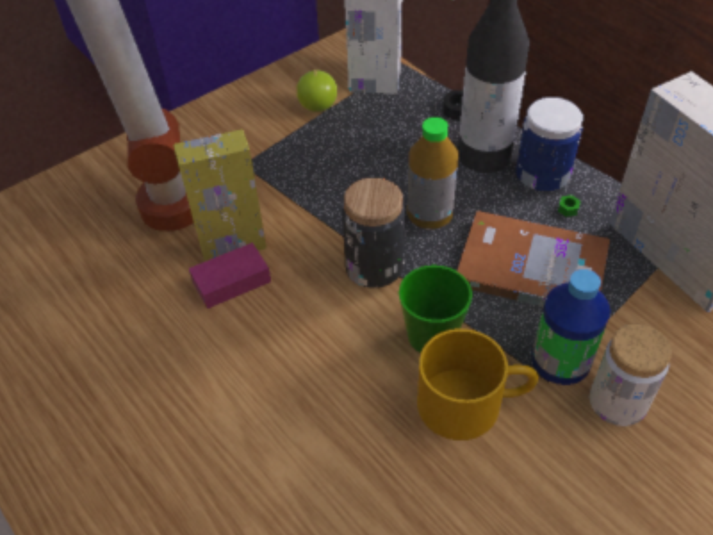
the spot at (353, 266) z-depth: 38.2 inches
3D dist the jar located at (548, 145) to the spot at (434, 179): 6.4 inches
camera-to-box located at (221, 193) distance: 37.5 inches
